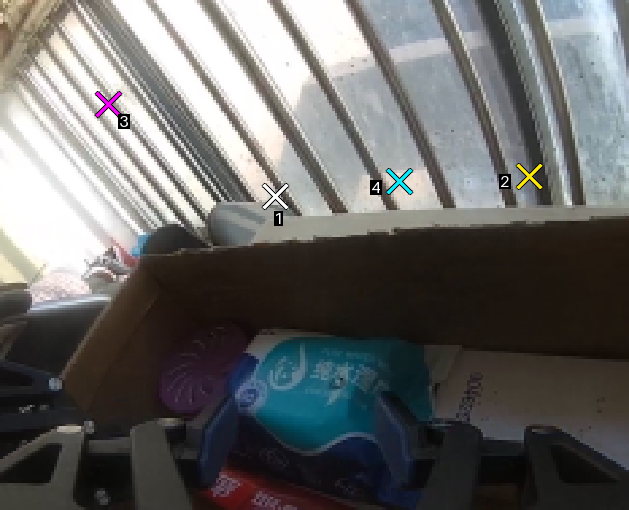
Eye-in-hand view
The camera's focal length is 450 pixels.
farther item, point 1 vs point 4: point 1
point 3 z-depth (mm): 1042
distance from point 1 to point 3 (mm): 519
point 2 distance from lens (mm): 696
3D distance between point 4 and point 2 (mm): 231
